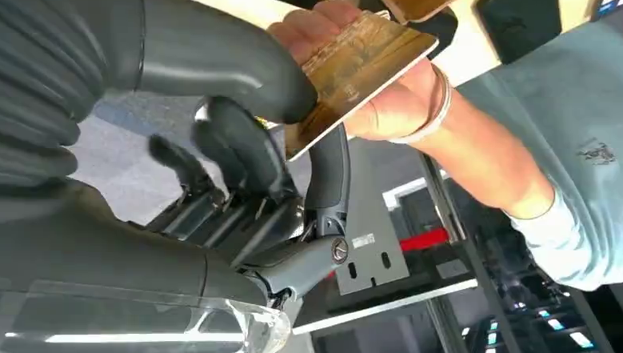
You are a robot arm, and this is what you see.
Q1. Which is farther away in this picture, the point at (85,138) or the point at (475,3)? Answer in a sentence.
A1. I'd go with the point at (85,138).

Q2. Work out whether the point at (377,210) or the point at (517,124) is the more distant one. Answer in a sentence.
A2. The point at (377,210) is farther.

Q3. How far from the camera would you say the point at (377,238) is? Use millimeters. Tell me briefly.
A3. Roughly 1044mm from the viewpoint.

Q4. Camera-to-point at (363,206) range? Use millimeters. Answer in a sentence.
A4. It's 1112mm away.

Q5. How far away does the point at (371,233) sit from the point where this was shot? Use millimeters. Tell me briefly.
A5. Looks like 1059mm.

